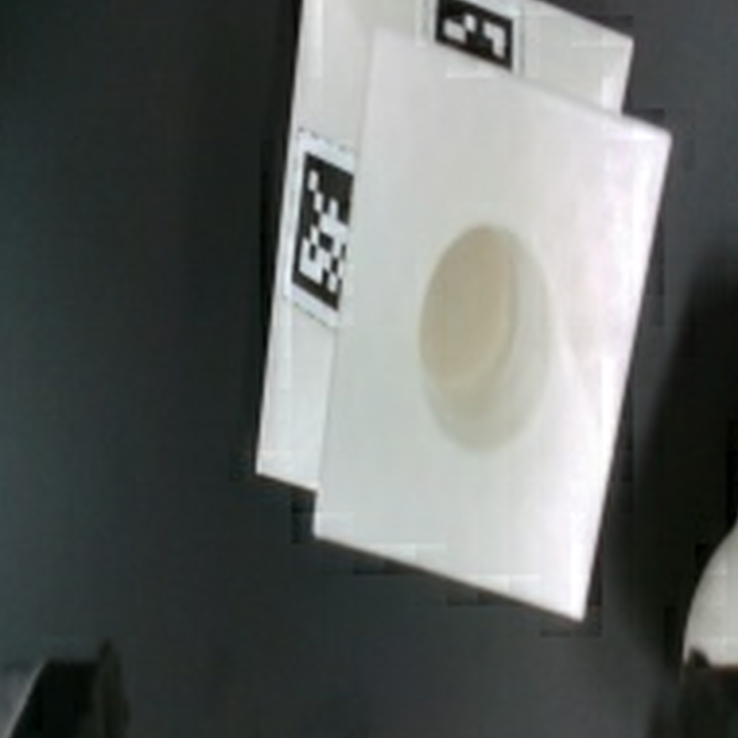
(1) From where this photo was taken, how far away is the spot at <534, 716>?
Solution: approx. 20.4 cm
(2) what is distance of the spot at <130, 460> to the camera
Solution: approx. 18.4 cm
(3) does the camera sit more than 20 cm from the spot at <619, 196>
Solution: no
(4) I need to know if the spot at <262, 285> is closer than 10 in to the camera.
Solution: yes
